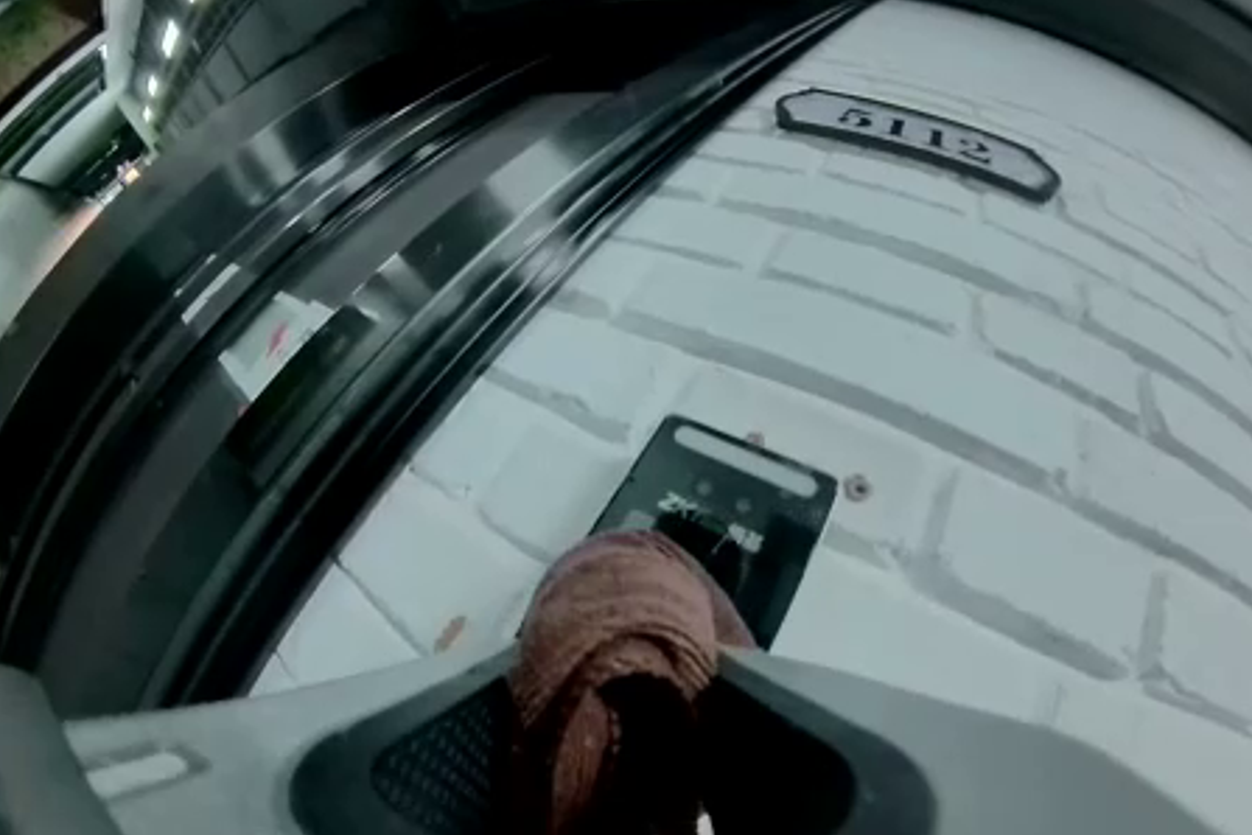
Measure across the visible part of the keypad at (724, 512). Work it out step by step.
Actual span ≈ 7.0 cm
Edge pixels: (639, 456), (804, 566)
Span in pixels = sqrt((804 - 639)^2 + (566 - 456)^2) = 198 px
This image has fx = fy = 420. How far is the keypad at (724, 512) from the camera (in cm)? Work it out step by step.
Depth = focal length * actual span / span in pixels = 420 * 7.0 / 198 = 14.8 cm
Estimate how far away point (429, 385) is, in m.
0.21
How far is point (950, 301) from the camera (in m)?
0.20
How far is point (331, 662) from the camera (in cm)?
16.1
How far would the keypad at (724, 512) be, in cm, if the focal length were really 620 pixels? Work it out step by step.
Depth = focal length * actual span / span in pixels = 620 * 7.0 / 198 = 21.9 cm
